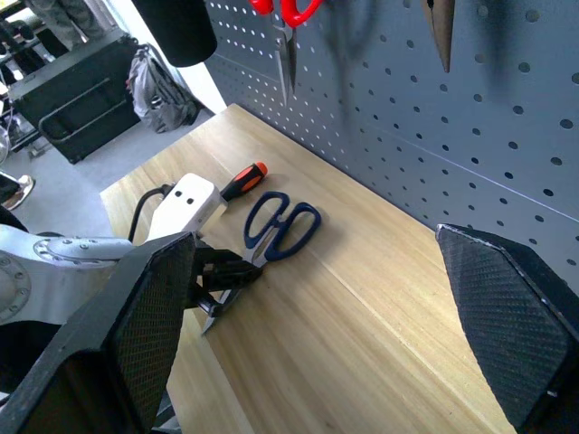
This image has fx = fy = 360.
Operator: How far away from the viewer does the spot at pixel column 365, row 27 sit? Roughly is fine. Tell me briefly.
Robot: 25 cm, roughly.
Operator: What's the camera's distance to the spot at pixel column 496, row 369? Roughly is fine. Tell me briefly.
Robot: 8 cm or so.
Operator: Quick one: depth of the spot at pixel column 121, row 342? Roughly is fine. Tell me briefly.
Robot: Approximately 6 cm.
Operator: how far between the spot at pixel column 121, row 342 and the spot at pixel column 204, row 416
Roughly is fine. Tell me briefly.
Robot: Estimated: 30 cm.
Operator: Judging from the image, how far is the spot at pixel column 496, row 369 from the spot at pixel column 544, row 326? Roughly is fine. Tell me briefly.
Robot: The distance is about 2 cm.
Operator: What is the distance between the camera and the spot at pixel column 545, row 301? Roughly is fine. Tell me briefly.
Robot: 6 cm from the camera.
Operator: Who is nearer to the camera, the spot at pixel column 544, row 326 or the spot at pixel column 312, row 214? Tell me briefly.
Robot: The spot at pixel column 544, row 326, it seems.
